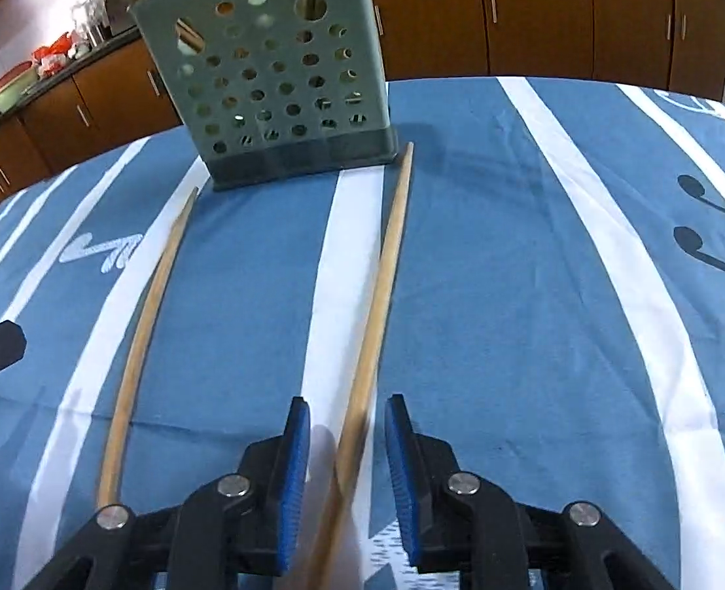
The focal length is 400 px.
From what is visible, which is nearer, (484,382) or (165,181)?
(484,382)

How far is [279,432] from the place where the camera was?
0.437 ft

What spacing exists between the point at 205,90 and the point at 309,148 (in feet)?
0.243

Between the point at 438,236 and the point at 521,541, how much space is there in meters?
0.146

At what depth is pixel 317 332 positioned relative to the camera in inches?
6.31

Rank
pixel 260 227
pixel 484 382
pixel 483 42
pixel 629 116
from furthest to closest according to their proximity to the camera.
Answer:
pixel 483 42 > pixel 629 116 > pixel 260 227 > pixel 484 382

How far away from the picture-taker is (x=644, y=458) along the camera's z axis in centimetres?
10.1

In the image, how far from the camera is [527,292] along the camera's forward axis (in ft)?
0.511

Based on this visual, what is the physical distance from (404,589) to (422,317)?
0.099 meters

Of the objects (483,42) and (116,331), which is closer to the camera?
(116,331)

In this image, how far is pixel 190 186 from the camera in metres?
0.273

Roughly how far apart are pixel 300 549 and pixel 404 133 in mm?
252

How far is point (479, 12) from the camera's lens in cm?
102.7

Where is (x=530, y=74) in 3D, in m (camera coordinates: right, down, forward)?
(0.595, -0.777, 1.177)

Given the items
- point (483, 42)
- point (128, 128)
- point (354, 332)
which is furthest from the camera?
point (128, 128)

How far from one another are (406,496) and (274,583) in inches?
2.35

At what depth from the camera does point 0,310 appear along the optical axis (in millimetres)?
228

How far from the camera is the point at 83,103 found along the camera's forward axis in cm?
117.2

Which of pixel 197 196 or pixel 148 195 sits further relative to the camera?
pixel 148 195

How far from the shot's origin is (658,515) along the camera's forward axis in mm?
87

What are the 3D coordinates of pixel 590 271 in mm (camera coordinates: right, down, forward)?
(100, -11, 157)

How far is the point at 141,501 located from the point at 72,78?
168.5 cm

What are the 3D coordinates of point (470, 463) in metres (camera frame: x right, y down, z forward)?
(0.034, 0.052, 0.115)
